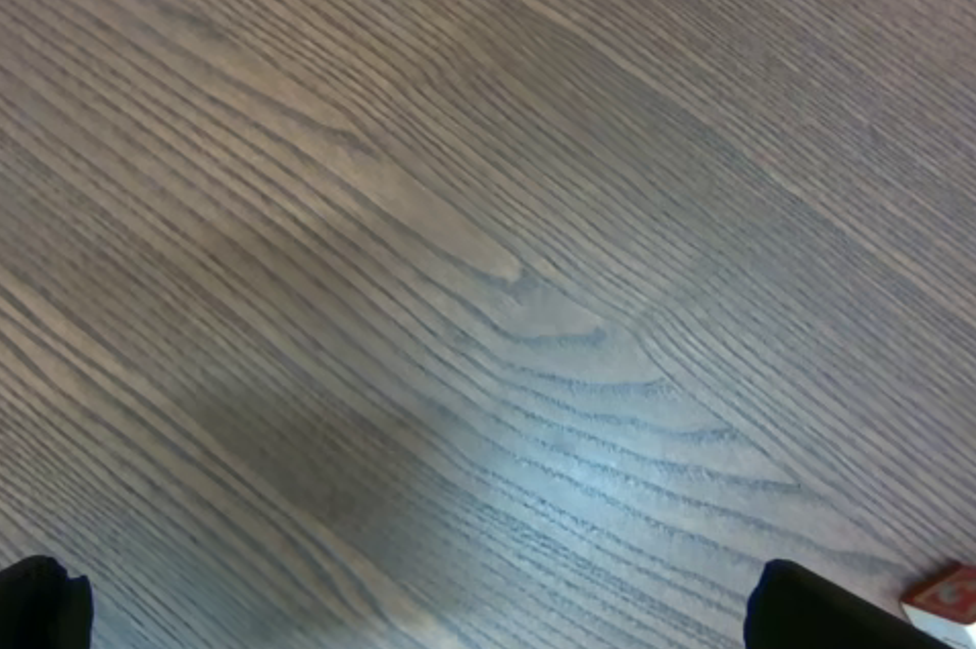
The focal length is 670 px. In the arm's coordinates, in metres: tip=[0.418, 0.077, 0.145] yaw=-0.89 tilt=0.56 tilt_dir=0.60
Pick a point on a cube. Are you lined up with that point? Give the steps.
Cube: pixel (974, 607)
Going straight down, the gripper lands at: (373, 493)
Gap right in the picture ≈ 0.206 m
Gap up in the picture ≈ -0.035 m
Picture right, in the arm's axes = (cos(yaw), sin(yaw)) = (cos(-0.89), sin(-0.89)) = (0.629, -0.777)
Picture up, in the arm's axes = (-sin(yaw), cos(yaw)) = (0.777, 0.629)
Move = gap right × picture right + gap up × picture up = 0.206 × (0.629, -0.777) + (-0.035) × (0.777, 0.629) = (0.102, -0.182) m
New position = tip + move = (0.418, 0.077) + (0.102, -0.182) = (0.520, -0.105) m
Length of the move = √(0.102² + (-0.182)²) = 0.209 m
Lined up (within 0.02 m)? 0.209 ≥ 0.02, so no
